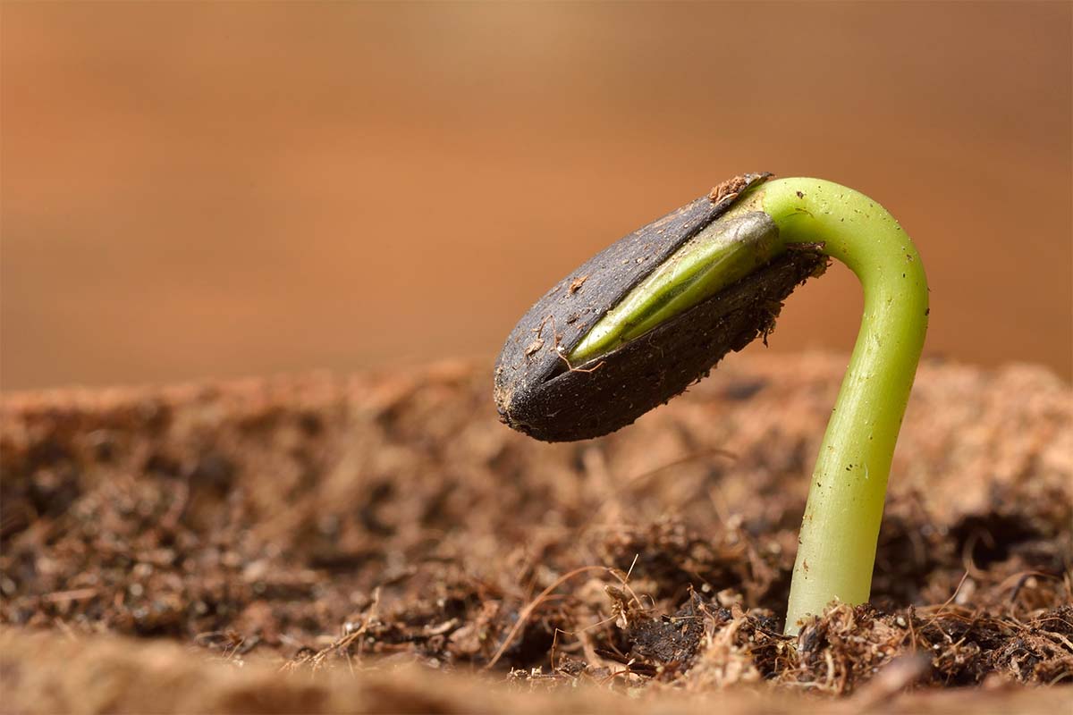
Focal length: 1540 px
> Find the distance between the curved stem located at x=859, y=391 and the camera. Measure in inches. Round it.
2
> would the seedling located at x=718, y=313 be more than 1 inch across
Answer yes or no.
No
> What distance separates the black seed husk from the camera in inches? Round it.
2
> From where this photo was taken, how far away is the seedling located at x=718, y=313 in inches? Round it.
2
